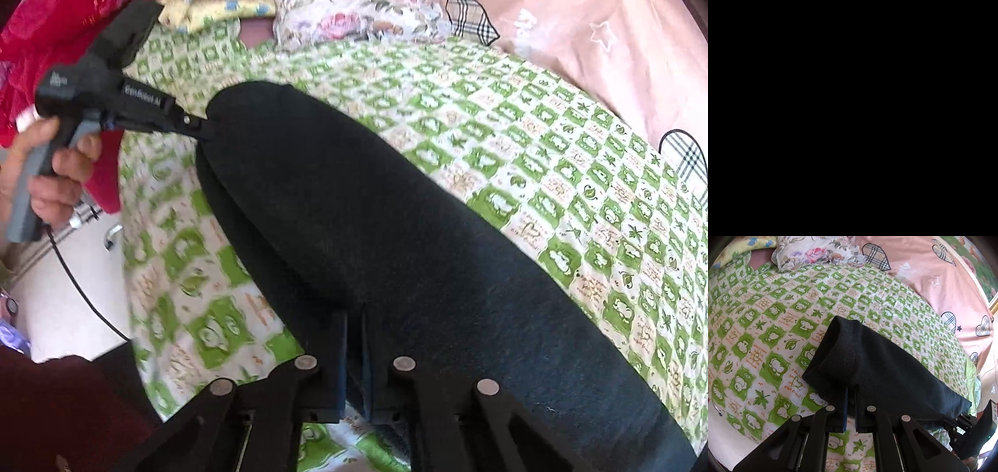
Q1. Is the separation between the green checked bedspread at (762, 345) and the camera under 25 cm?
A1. Yep

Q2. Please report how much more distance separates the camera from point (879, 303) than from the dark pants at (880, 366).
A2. 16.9 cm

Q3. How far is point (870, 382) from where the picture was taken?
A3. 13.6 cm

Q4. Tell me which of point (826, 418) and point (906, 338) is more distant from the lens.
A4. Point (906, 338)

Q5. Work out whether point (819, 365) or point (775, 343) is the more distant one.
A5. Point (775, 343)

